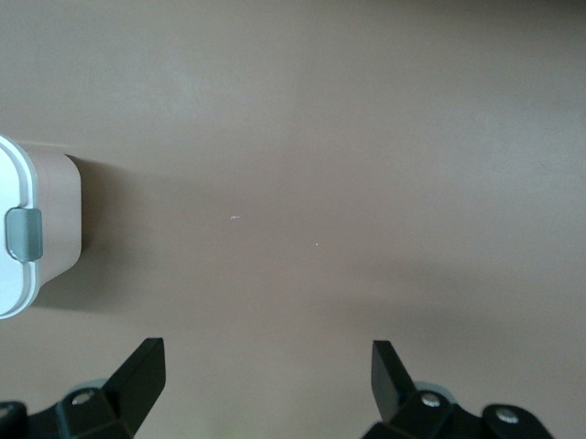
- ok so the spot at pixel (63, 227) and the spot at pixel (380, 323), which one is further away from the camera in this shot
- The spot at pixel (380, 323)
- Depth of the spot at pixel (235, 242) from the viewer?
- 22.8 inches
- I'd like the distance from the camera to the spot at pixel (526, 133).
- 21.2 inches
